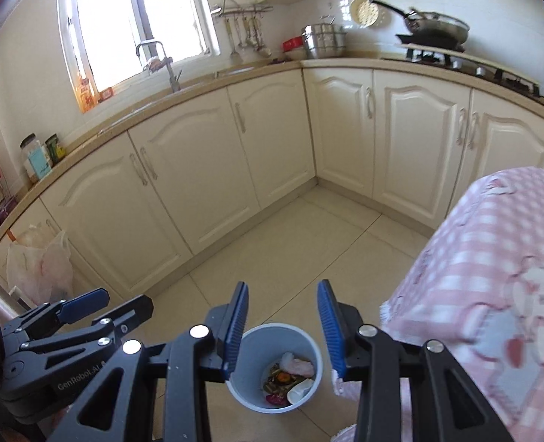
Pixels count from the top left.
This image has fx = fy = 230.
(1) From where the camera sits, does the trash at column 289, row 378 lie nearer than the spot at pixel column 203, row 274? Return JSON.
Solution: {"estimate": true}
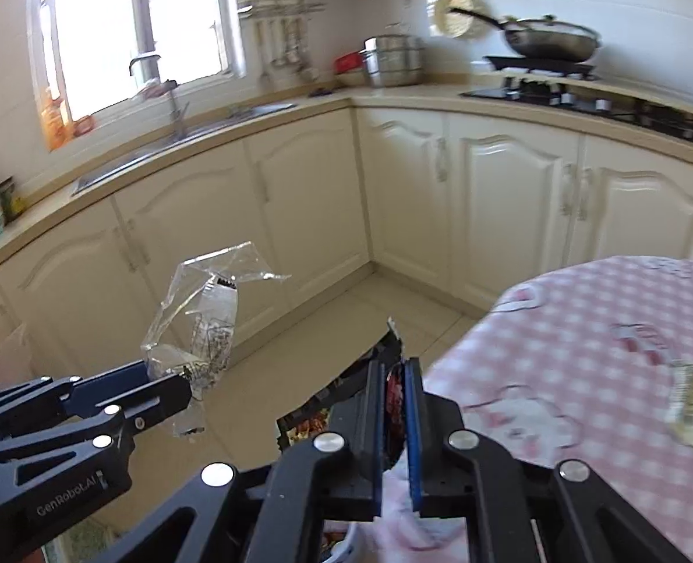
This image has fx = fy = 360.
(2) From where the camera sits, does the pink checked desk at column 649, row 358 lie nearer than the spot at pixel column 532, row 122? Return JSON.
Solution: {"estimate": true}
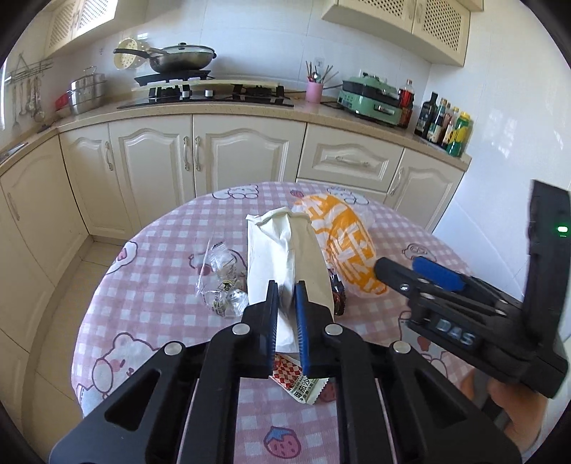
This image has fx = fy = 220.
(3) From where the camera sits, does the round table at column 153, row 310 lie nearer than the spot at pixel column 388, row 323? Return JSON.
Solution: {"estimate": true}
